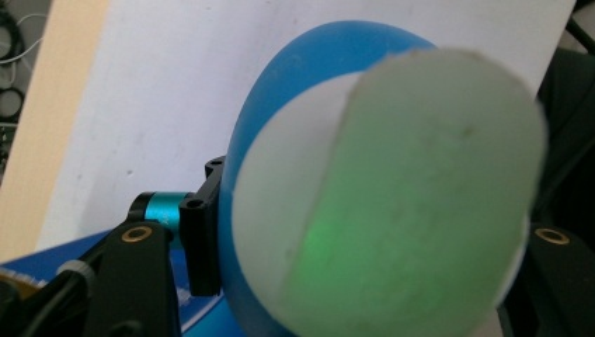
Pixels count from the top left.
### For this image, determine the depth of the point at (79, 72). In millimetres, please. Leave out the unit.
383

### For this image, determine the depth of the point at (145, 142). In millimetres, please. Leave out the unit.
374

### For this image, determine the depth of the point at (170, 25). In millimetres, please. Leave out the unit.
365

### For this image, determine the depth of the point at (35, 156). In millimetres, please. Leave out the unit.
401

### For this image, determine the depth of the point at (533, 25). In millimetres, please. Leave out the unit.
322

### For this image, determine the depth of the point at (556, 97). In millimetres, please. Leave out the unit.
403

